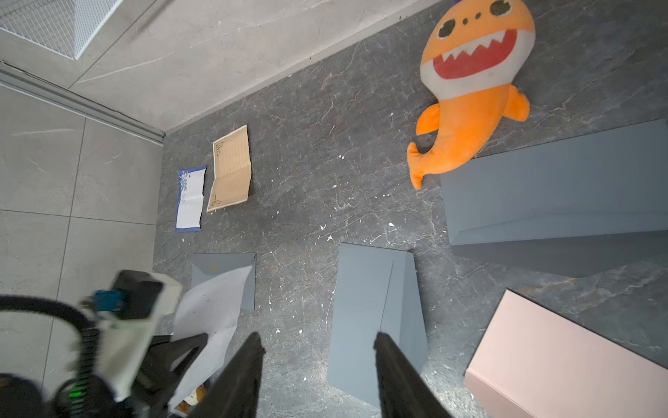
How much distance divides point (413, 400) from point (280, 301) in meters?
0.428

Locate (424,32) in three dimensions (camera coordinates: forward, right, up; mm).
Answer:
(395, 174, 279)

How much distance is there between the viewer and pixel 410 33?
408 mm

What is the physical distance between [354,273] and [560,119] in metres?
0.338

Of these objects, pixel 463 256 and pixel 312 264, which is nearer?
pixel 463 256

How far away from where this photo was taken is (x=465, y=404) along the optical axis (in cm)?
30.0

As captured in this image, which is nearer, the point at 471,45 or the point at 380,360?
the point at 380,360

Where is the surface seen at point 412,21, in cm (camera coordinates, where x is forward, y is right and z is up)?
(40.9, 15.9, 30.7)

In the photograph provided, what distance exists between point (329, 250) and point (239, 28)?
17.36 inches

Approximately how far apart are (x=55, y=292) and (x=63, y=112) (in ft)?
1.416

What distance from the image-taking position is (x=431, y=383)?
1.054ft

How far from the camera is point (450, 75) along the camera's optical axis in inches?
11.56

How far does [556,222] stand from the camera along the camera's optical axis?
28.3 cm

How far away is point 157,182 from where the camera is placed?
2.610ft

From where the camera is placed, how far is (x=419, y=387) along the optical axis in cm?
6.5

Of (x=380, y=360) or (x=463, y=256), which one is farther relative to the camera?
(x=463, y=256)

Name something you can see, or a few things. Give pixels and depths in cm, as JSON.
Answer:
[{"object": "shark plush", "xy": [469, 83], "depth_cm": 28.2}]

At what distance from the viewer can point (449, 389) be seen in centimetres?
31.1
